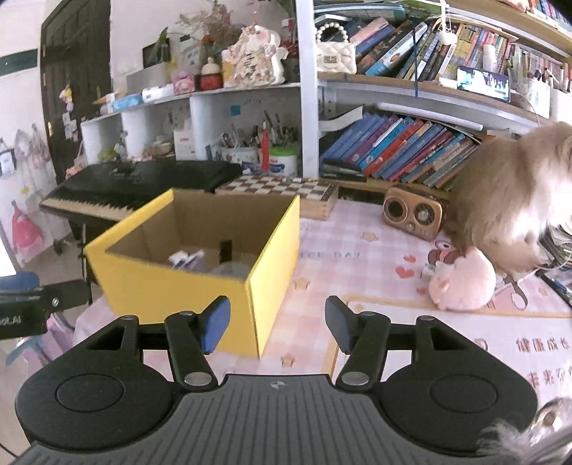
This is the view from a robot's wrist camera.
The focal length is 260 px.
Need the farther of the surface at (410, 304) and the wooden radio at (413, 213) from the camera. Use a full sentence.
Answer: Of the pair the surface at (410, 304) and the wooden radio at (413, 213), the one farther out is the wooden radio at (413, 213).
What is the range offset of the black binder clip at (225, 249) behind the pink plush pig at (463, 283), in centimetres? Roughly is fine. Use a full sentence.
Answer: Relative to the pink plush pig at (463, 283), the black binder clip at (225, 249) is further back by 14 cm.
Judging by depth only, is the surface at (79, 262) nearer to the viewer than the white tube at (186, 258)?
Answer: no
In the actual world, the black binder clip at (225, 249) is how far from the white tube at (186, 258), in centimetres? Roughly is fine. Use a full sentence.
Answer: The distance separating the black binder clip at (225, 249) and the white tube at (186, 258) is roughly 7 cm.
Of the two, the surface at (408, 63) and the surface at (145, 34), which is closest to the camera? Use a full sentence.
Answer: Of the surface at (145, 34) and the surface at (408, 63), the one nearer the lens is the surface at (408, 63).
